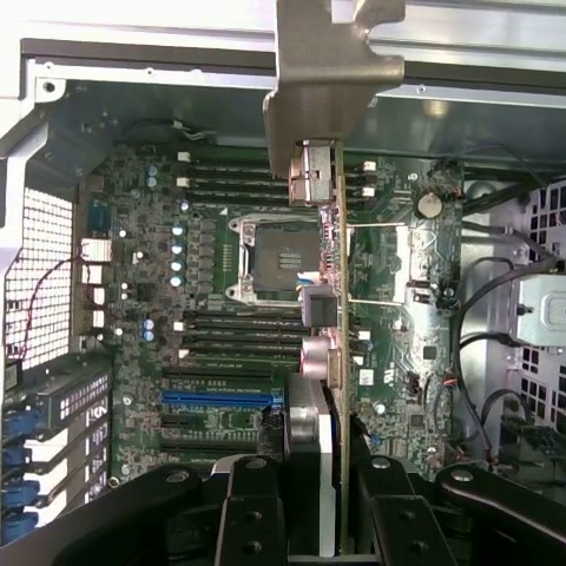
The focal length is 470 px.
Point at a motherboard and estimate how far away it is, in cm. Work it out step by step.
Location: (214, 256)
Edges: (105, 312), (455, 305)
Apparent size = √((455 - 105)² + (312 - 305)²) = 350 px
True size ≈ 28.6 cm
Distance from the camera = focal length · true size / apparent size = 470 · 28.6 / 350 = 38.4 cm
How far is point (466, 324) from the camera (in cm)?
39.8
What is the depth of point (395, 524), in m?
0.081
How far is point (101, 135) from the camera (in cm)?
31.6
